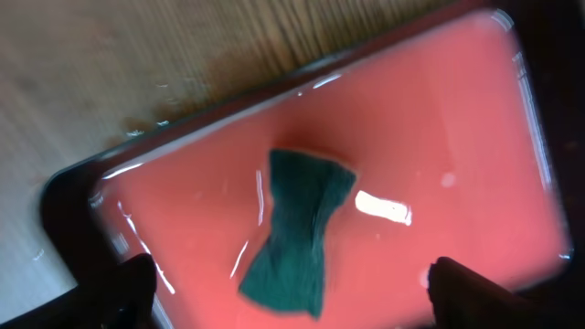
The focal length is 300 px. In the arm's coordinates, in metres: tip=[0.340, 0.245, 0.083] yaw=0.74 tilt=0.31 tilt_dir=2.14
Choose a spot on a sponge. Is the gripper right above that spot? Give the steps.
Sponge: at (312, 182)
Where the gripper would land: (285, 210)
Error right in the picture ≈ 0.013 m
Error up in the picture ≈ 0.016 m
Picture right, in the arm's axes = (cos(yaw), sin(yaw)) = (cos(0.74), sin(0.74)) = (0.738, 0.674)
Picture up, in the arm's axes = (-sin(yaw), cos(yaw)) = (-0.674, 0.738)
Move = error right × picture right + error up × picture up = 0.013 × (0.738, 0.674) + 0.016 × (-0.674, 0.738) = (-0.001, 0.021) m
New position = tip + move = (0.340, 0.245) + (-0.001, 0.021) = (0.339, 0.266) m
Distance to move = √((-0.001)² + 0.021²) = 0.021 m
Lined up (within 0.02 m)? 0.021 ≥ 0.02, so no
